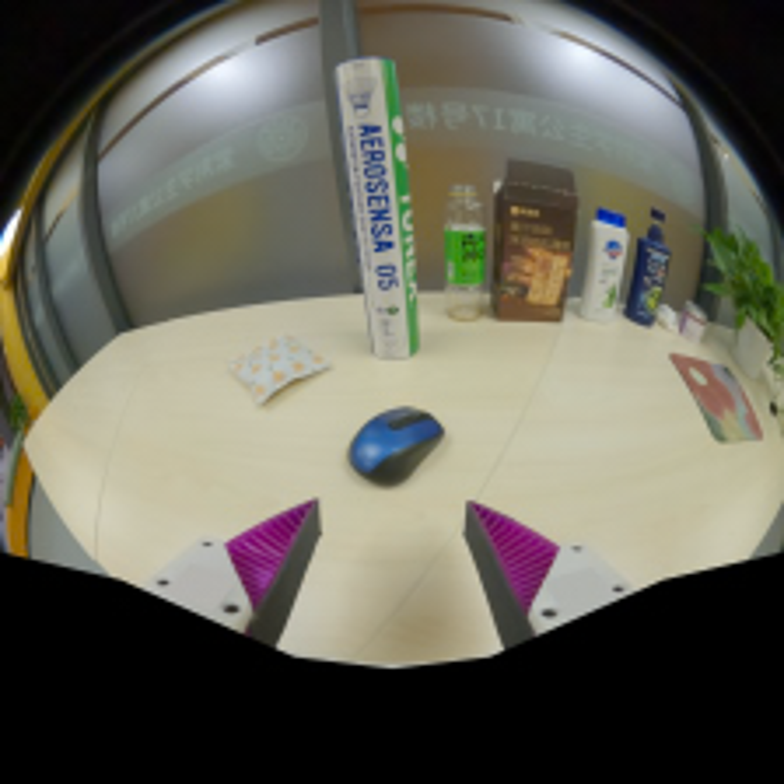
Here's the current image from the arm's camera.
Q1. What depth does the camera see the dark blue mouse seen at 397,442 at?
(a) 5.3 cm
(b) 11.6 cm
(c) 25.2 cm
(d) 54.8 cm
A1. c

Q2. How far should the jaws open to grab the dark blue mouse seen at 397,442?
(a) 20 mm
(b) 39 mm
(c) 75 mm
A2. c

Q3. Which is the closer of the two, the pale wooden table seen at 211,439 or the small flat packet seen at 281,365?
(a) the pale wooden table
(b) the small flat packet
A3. a

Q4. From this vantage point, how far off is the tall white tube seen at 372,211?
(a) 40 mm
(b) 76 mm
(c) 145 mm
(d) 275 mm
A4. d

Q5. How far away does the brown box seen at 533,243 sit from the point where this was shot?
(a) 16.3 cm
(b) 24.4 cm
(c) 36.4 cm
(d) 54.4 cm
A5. c

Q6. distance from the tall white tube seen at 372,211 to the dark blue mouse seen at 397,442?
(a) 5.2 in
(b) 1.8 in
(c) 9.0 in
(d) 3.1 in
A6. c

